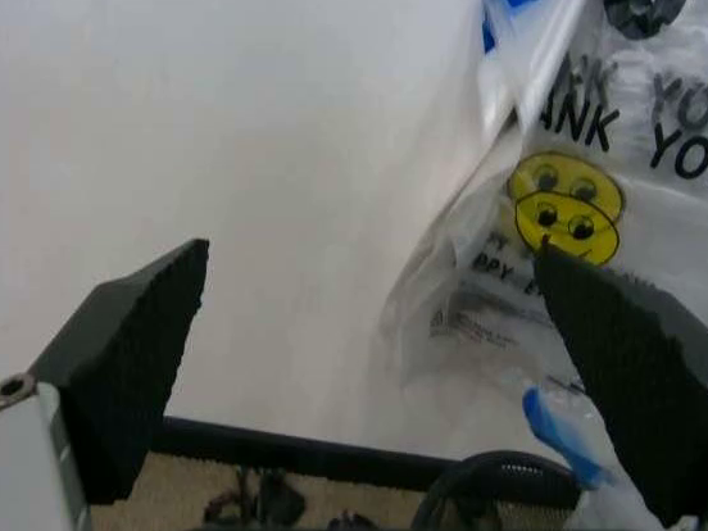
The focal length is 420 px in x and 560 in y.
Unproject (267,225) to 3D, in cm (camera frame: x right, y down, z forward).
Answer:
(-9.2, -3.3, 43.8)

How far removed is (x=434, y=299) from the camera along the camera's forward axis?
1.480 feet

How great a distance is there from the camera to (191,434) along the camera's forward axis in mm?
548

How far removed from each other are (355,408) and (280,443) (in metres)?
0.112

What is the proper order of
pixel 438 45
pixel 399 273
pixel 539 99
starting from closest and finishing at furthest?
pixel 539 99
pixel 438 45
pixel 399 273

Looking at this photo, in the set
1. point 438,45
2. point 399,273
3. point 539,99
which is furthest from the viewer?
point 399,273

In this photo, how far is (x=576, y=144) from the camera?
1.315 feet

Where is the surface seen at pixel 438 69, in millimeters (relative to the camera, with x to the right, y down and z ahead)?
(79, -138, 391)

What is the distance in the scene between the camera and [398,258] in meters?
0.466

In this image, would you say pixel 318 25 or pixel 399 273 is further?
pixel 399 273

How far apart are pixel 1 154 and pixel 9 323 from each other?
0.530 ft

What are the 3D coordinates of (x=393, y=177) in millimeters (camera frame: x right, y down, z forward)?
(40, -68, 429)

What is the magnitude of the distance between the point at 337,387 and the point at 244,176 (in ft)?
0.785

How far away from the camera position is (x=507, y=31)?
0.337 m

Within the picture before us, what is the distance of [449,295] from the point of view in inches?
18.42

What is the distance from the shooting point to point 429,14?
0.371m

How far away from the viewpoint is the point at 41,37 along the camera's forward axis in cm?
34.9

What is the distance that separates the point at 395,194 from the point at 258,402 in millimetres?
270

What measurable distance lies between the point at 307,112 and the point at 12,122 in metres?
0.280

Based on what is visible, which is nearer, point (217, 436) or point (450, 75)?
point (450, 75)

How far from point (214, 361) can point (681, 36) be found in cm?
52.6

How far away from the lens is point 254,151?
0.406m
